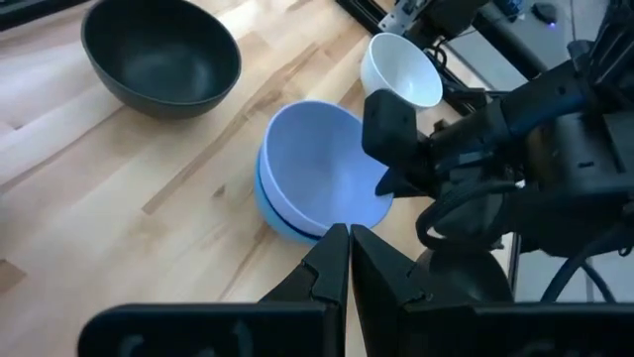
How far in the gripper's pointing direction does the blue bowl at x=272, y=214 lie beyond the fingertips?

18.7 centimeters.

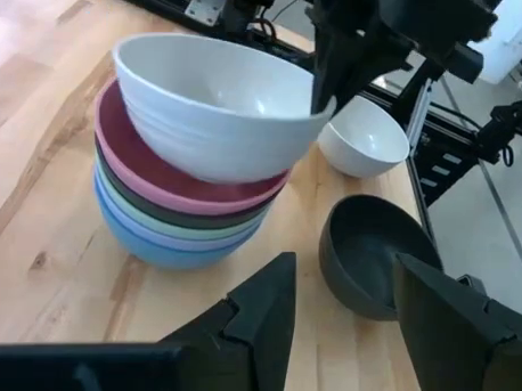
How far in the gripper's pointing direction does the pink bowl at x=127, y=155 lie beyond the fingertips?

14.6 centimeters.

